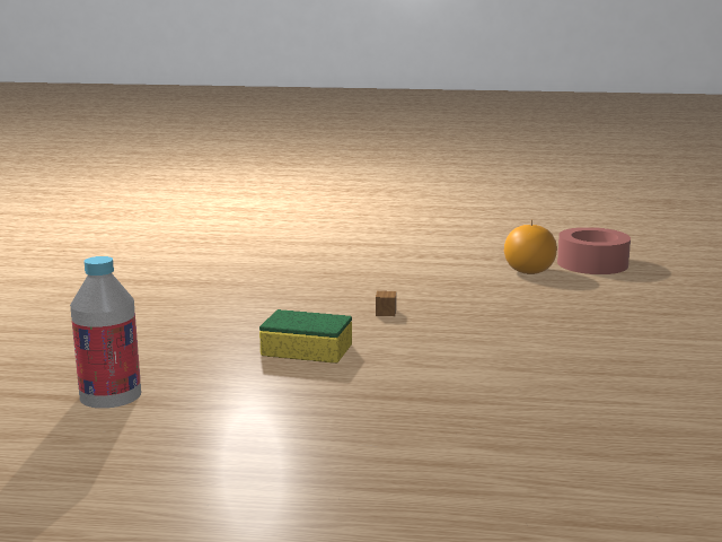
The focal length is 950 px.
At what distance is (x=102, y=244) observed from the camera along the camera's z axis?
1.688 metres

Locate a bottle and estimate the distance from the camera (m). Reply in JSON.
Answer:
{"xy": [105, 338], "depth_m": 1.027}

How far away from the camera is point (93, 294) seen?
102.3cm

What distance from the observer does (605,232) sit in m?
1.574

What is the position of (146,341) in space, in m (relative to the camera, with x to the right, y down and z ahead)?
(-0.278, 0.091, 1.240)

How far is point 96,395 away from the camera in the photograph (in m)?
1.046

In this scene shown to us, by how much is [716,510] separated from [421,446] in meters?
0.286

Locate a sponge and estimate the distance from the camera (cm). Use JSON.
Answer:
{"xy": [306, 335], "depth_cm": 116.4}

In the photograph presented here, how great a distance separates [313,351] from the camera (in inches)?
45.95

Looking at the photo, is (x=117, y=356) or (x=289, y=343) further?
(x=289, y=343)

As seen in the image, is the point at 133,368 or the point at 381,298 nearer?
the point at 133,368

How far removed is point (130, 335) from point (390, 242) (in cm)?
72.7

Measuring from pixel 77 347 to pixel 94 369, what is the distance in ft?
0.102

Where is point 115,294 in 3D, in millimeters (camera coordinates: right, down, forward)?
(-264, 25, 1031)

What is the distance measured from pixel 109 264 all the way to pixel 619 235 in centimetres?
87.0

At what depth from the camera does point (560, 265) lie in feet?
5.085

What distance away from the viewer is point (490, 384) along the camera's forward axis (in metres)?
1.102

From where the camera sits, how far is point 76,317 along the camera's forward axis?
3.372ft

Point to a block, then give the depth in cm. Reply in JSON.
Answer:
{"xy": [386, 304], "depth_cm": 132.0}

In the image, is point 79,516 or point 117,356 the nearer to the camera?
point 79,516
